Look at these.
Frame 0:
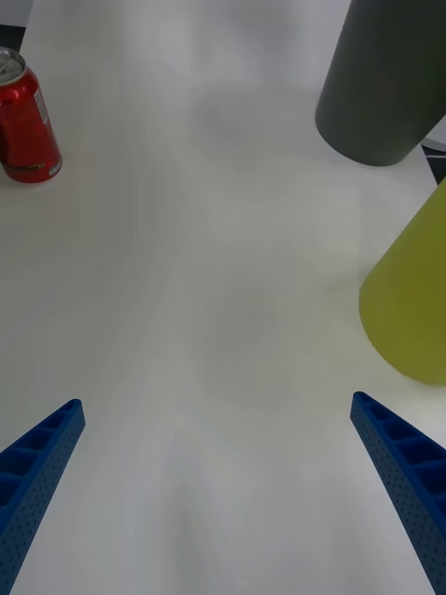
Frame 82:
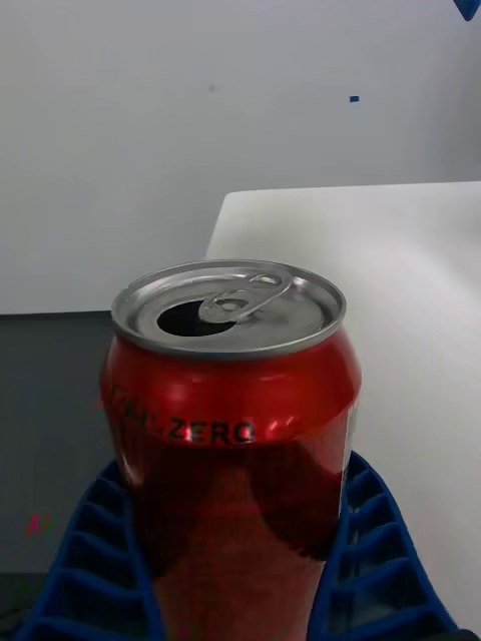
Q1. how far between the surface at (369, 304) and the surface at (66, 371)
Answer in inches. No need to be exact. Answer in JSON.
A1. {"answer_in": 64}

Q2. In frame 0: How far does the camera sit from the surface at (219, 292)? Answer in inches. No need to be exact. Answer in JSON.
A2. {"answer_in": 16}

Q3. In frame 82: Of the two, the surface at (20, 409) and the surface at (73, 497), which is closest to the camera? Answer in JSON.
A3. {"answer": "surface at (73, 497)"}

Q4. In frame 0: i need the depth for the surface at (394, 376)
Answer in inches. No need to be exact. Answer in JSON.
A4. {"answer_in": 16}

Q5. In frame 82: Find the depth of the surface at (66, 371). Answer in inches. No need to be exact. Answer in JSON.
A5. {"answer_in": 67}

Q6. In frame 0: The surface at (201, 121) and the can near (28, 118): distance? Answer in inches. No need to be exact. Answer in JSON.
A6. {"answer_in": 10}

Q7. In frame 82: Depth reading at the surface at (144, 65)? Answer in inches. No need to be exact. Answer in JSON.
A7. {"answer_in": 55}

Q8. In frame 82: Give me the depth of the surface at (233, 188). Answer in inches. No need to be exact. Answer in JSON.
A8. {"answer_in": 64}

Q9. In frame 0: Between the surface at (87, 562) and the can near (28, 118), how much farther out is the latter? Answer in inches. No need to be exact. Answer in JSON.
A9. {"answer_in": 3}

